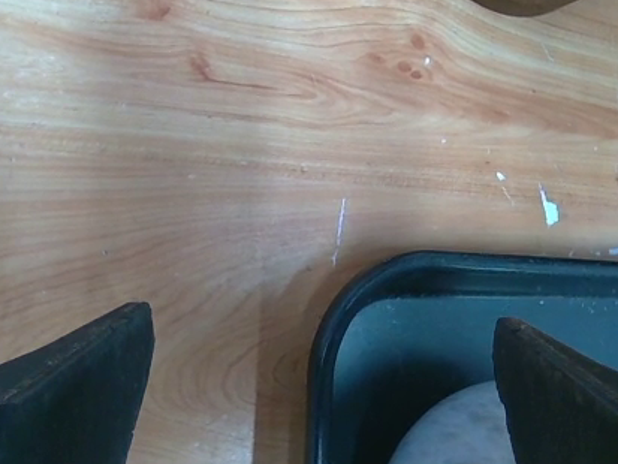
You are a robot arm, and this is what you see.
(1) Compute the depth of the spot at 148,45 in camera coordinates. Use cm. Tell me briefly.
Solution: In camera coordinates, the spot at 148,45 has a depth of 16.9 cm.
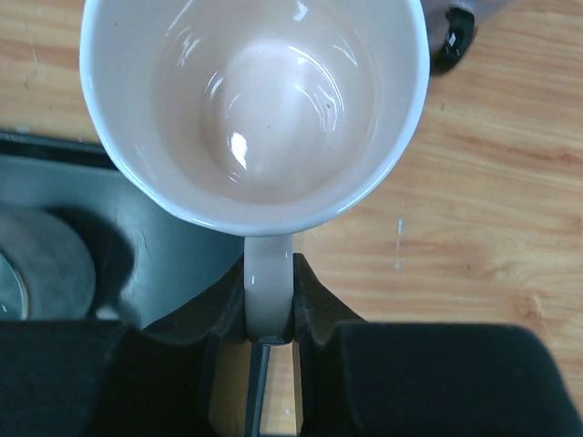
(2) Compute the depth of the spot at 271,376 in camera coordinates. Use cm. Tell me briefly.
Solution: In camera coordinates, the spot at 271,376 has a depth of 27.8 cm.
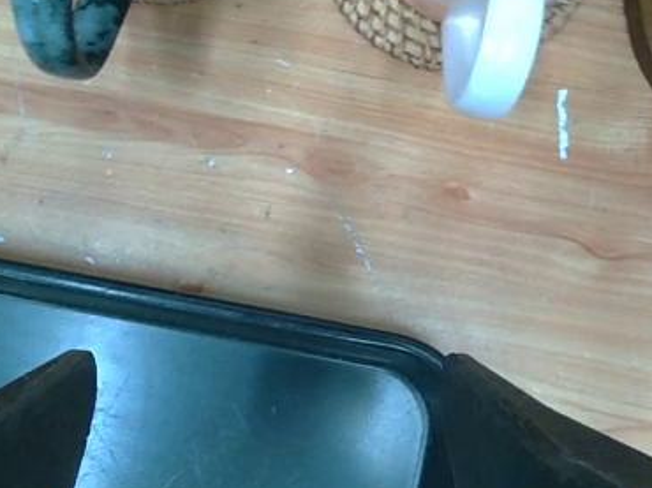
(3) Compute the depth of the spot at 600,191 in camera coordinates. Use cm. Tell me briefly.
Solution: In camera coordinates, the spot at 600,191 has a depth of 26.5 cm.
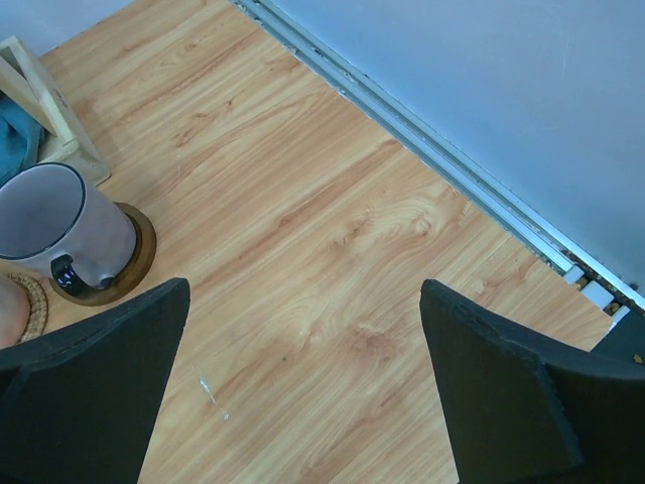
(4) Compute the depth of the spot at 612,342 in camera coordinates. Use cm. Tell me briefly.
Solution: In camera coordinates, the spot at 612,342 has a depth of 31.2 cm.
